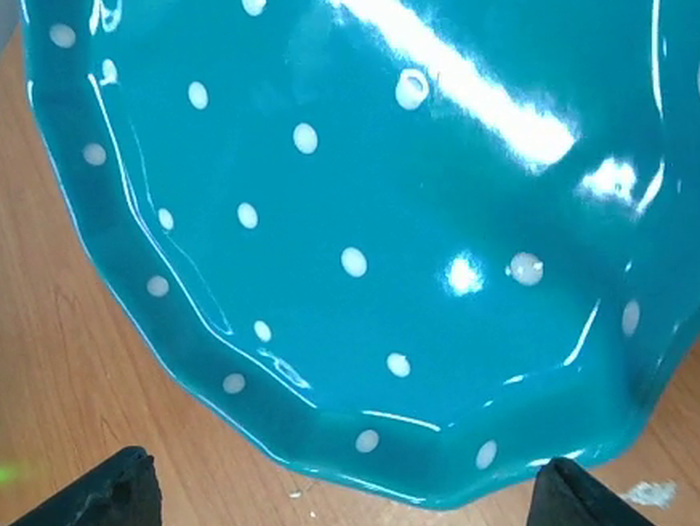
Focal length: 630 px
**Question:** For this image, is point (16,497) less than 80 centimeters away from the camera?
A. No B. Yes
**Answer:** B

**Question:** how far is it point (168,475) to point (202,305)
A. 8.0 centimeters B. 18.6 centimeters C. 12.2 centimeters D. 5.2 centimeters
**Answer:** C

**Question:** How far away does point (168,475) sit from the point where this was shot?
A. 119.9 centimeters B. 57.1 centimeters C. 27.2 centimeters
**Answer:** C

**Question:** Straight-line distance, point (532,401) to point (8,127)?
A. 27.2 centimeters B. 39.1 centimeters
**Answer:** B

**Question:** I need the actual distance from point (16,497) to point (649,425), not the on-screen one.
A. 139.2 centimeters B. 33.6 centimeters C. 283.4 centimeters D. 68.4 centimeters
**Answer:** B

**Question:** whether point (202,305) is farther from the viewer than point (532,401)
A. No B. Yes
**Answer:** B

**Question:** Find the depth of point (247,348).
A. 5.9 centimeters B. 18.5 centimeters C. 10.4 centimeters
**Answer:** B

**Question:** Depth difference? point (8,127) vs. point (649,425).
A. 24.2 centimeters B. 12.3 centimeters C. 47.8 centimeters D. 6.2 centimeters
**Answer:** A

